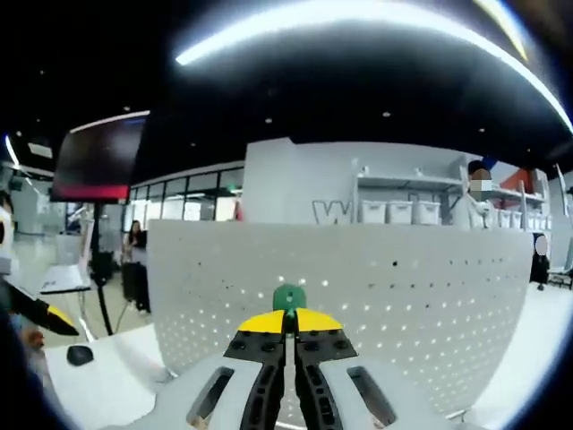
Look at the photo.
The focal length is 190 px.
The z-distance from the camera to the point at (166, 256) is 281 mm.
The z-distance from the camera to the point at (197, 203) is 4150 mm.
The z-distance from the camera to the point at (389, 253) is 184 mm.
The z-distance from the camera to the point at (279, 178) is 2846 mm.
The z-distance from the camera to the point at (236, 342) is 66 mm.
